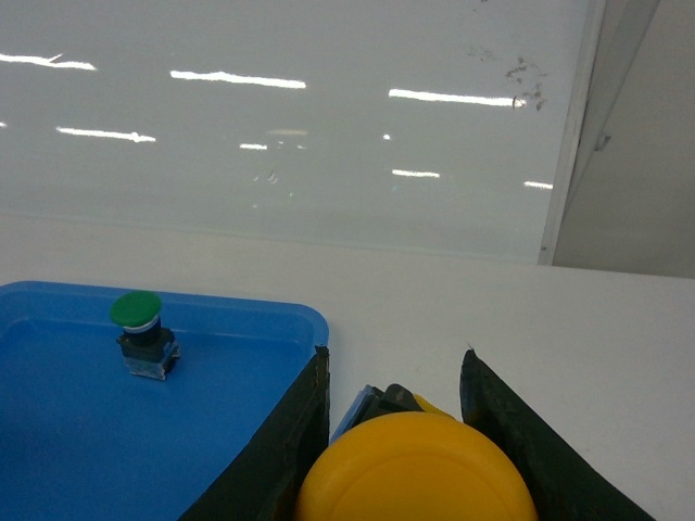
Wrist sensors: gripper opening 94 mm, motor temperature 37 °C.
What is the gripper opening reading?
The gripper opening reads 94 mm.

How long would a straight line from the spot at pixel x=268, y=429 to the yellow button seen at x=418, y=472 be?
25 millimetres

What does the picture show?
A gripper with black fingers is around a round orange-yellow object on a white surface, next to a blue tray with a green-topped button in it.

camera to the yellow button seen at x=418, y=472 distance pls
65 millimetres

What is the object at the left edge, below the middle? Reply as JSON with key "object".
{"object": "blue tray"}

